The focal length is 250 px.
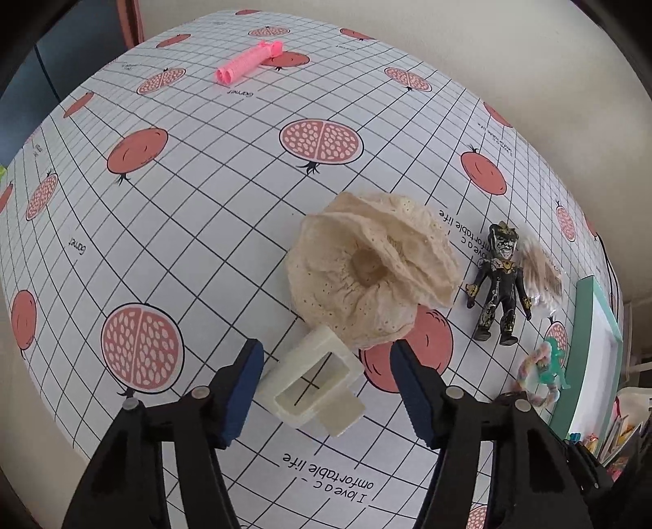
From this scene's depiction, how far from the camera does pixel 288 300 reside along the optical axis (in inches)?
6.02

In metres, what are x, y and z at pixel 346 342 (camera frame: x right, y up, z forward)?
(0.012, -0.034, 0.134)

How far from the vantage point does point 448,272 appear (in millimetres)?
125

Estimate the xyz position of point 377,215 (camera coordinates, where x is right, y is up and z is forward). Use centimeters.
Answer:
(2.6, 3.3, 12.1)

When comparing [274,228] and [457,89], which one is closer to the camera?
[274,228]

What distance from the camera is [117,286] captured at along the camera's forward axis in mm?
135

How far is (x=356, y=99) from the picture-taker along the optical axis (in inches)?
8.61

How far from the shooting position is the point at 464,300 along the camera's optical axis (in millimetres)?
174

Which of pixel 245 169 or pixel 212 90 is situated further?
pixel 212 90

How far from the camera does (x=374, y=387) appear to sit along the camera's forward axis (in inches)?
5.77

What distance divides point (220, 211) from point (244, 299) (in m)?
0.066

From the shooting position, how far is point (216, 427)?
0.061 meters

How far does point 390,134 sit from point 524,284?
18.6 centimetres

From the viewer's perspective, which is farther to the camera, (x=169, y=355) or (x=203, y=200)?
(x=203, y=200)

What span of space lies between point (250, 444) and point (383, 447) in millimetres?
86

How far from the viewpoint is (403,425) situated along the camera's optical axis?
0.142m

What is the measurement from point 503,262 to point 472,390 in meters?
0.102

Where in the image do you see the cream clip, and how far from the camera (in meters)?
[314,381], 0.142 meters
